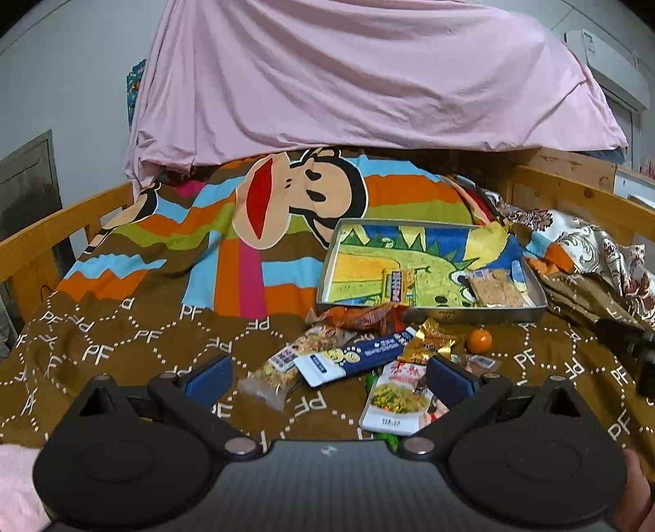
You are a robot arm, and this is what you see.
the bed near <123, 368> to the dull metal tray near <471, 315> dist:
0.44 m.
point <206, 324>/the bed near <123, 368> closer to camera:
The bed near <123, 368>.
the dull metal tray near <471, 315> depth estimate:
0.39 m.
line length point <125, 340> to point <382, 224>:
0.51 m.
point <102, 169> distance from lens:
0.94 m.
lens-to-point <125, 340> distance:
0.29 m.
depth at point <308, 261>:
0.53 m.
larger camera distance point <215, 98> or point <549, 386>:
Point <215, 98>.
